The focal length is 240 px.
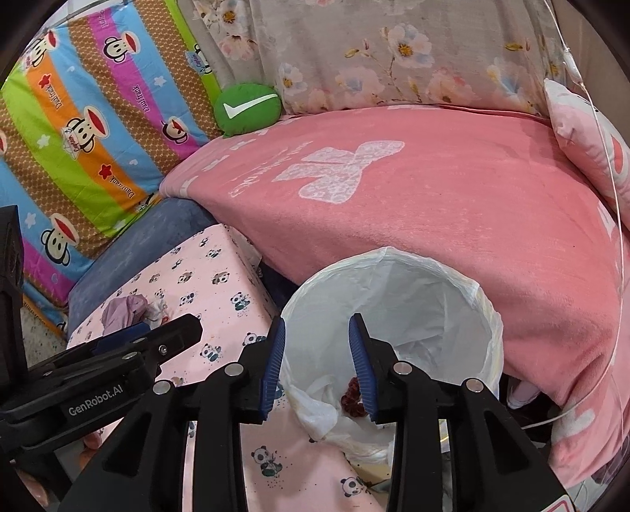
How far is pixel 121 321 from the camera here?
26.2 centimetres

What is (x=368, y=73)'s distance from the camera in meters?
0.683

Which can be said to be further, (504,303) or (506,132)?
(506,132)

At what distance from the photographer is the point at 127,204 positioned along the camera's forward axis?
0.821 meters

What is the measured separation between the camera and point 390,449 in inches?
5.92

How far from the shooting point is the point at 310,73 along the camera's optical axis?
0.802 meters

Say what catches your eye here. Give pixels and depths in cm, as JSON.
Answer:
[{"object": "red scrunchie", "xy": [352, 398], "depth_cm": 35.4}, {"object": "lined bin", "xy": [484, 315], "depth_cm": 21.2}]

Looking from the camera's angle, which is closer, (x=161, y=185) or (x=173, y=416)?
(x=173, y=416)

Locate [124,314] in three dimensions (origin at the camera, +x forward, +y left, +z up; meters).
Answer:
(0.270, 0.282, -0.072)

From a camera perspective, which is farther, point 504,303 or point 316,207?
point 316,207

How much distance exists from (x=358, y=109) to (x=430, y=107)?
289 mm

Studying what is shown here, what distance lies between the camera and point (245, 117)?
100.9 cm

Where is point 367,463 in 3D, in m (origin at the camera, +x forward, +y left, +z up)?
(0.167, -0.047, -0.183)

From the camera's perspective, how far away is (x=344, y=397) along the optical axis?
1.184 feet

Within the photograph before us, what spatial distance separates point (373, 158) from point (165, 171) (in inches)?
38.56

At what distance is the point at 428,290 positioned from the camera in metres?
0.303

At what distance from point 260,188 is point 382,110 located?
57.0 centimetres

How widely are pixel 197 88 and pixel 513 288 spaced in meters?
1.390
